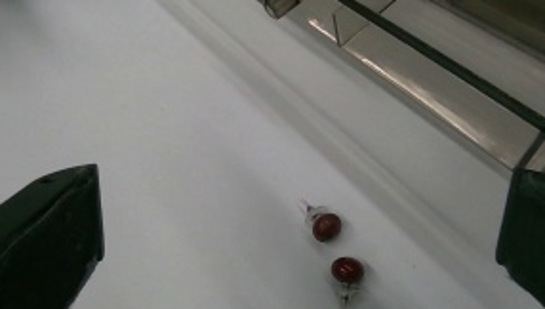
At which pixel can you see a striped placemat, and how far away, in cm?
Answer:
There isn't a striped placemat in this view.
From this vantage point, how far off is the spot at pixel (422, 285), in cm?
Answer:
14.3 cm.
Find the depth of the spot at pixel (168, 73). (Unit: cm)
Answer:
21.4 cm.
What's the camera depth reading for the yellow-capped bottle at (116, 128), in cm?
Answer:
I can't answer that: there isn't a yellow-capped bottle in the photo.
